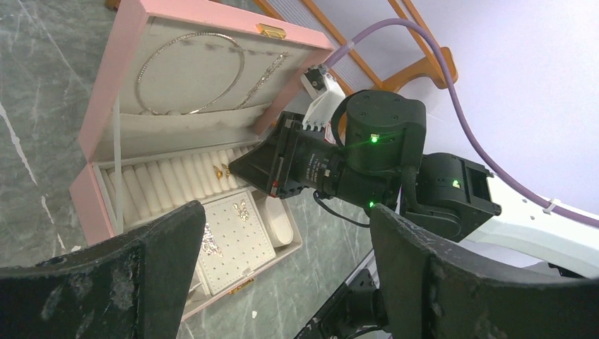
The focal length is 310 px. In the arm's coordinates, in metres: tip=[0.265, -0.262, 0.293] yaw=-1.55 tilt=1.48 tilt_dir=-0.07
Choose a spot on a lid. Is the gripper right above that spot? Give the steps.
Lid: at (203, 58)
Going straight down, the gripper lands at: (102, 284)
Offset right in the image ≈ -0.030 m (as if seen from straight overhead; perspective puts the point's pixel right of the landing spot)
Offset up in the image ≈ 0.163 m
Image right, in the arm's axes = (cos(yaw), sin(yaw)) = (cos(-1.55), sin(-1.55)) = (0.021, -1.000)
Image up, in the arm's axes = (-sin(yaw), cos(yaw)) = (1.000, 0.021)
Move = offset right · image right + offset up · image up = -0.030 · (0.021, -1.000) + 0.163 · (1.000, 0.021) = (0.162, 0.033) m
Target = tip + move = (0.265, -0.262) + (0.162, 0.033) = (0.427, -0.229) m
Distance to move = √(0.162² + 0.033²) = 0.165 m
Lined up (within 0.02 m)? 0.165 ≥ 0.02, so no
